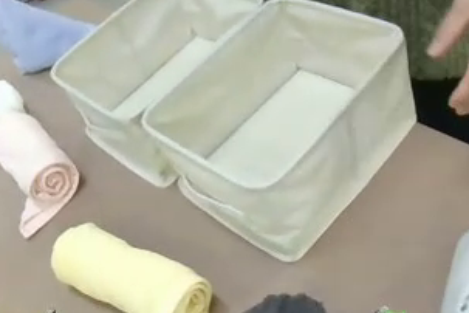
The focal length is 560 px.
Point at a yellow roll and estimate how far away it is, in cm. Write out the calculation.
Location: (144, 284)
Edge pixels: (117, 307), (151, 253)
Size in the image = √((151 - 117)² + (307 - 253)²) = 64 px
Actual size ≈ 7.3 cm
Depth = focal length · actual size / size in the image = 560 · 7.3 / 64 = 63.9 cm
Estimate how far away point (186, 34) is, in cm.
95.9
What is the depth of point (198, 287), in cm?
59.6
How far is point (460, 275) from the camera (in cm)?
52.0
